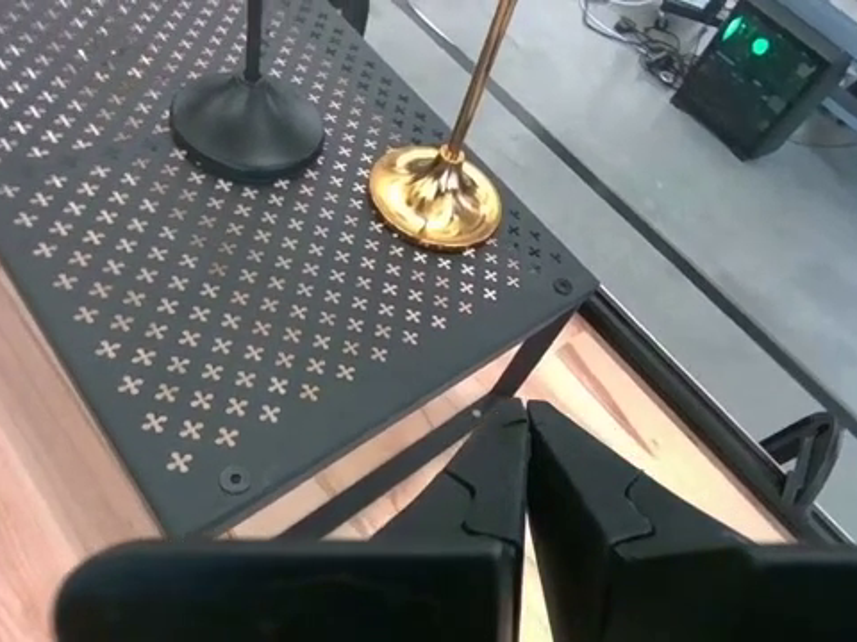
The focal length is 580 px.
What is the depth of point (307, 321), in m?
0.217
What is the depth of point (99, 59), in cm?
25.7
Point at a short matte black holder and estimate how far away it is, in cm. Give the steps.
Pixel: (245, 123)
Edge pixels: (173, 136), (279, 82)
Size in pixels = sqrt((279 - 173)^2 + (136 - 82)^2) = 119 px
Real size ≈ 5.1 cm
Depth = focal length * real size / size in pixels = 580 * 5.1 / 119 = 24.9 cm
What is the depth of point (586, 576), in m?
0.066
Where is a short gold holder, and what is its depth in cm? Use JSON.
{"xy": [436, 197], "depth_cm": 26.2}
